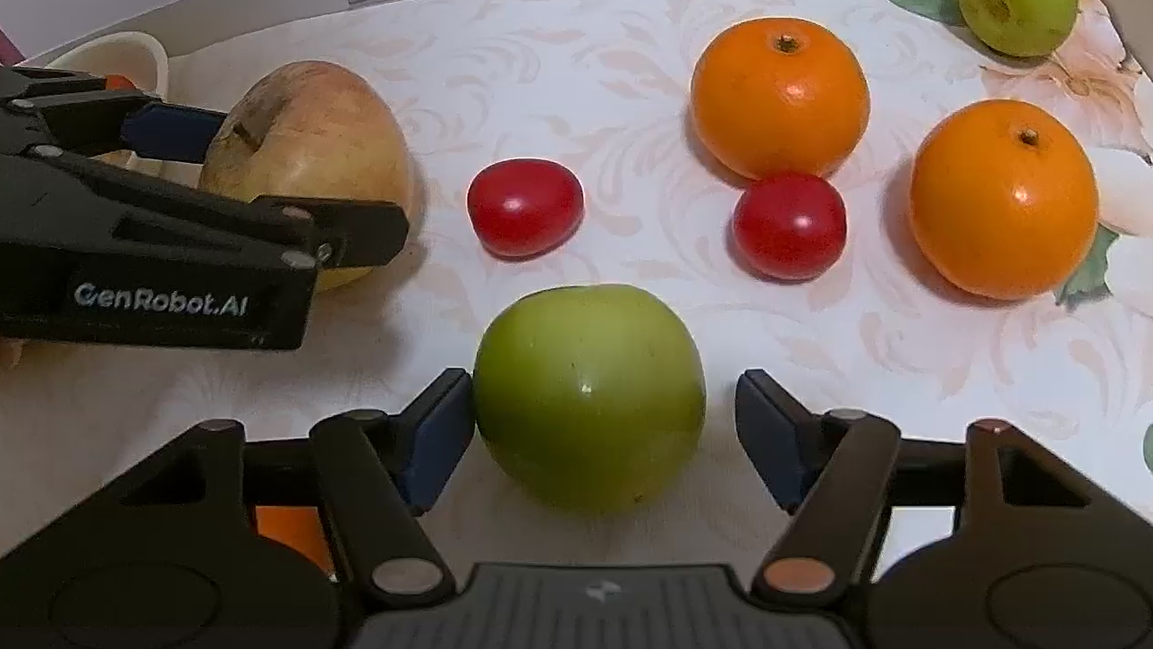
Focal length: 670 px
Q1. If a fog effect that thickens with distance were added to this image, which of the russet apple @ <315, 132> or the green apple @ <589, 383> would look more washed out?
A1. The russet apple

Q2. If the green apple @ <589, 383> were pushed directly away from the russet apple @ <315, 132>, would it move to the right or left in the image?
A2. Right

Q3. Which would survive longer if the image were gradually cropped from the right: the russet apple @ <315, 132> or the small orange @ <777, 88>?
A3. The russet apple

Q4. If you reflected this image in a mirror held along its side edge, would the reflection show the green apple @ <589, 383> to the right or left of the small orange @ <777, 88>?
A4. Right

Q5. Ranking the objects by how close they appear to the image's bottom edge, closest first, does the russet apple @ <315, 132> rank above the green apple @ <589, 383>?
A5. No

